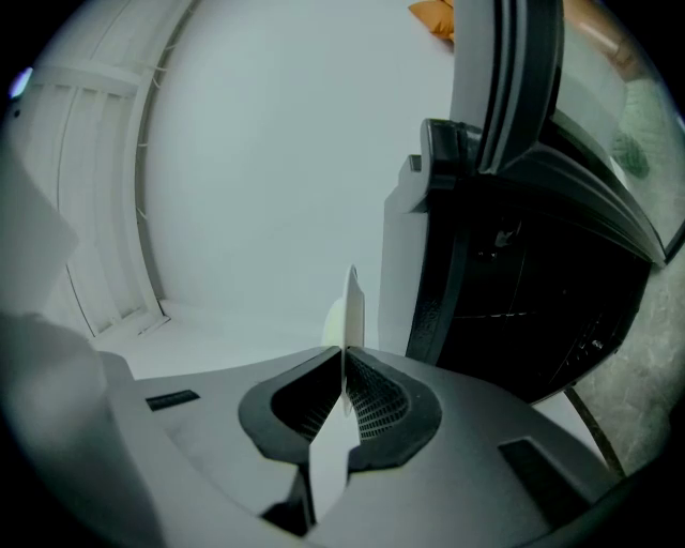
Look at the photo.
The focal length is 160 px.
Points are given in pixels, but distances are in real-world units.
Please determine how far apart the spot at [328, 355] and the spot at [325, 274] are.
62.9 cm
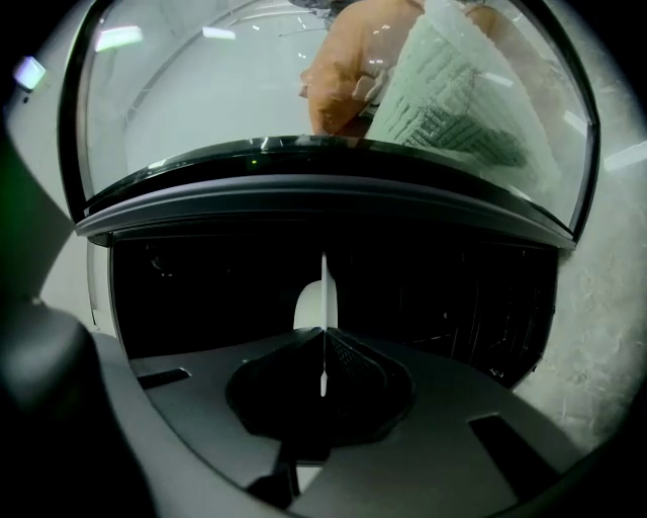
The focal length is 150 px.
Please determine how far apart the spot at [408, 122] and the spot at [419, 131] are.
2.2 cm
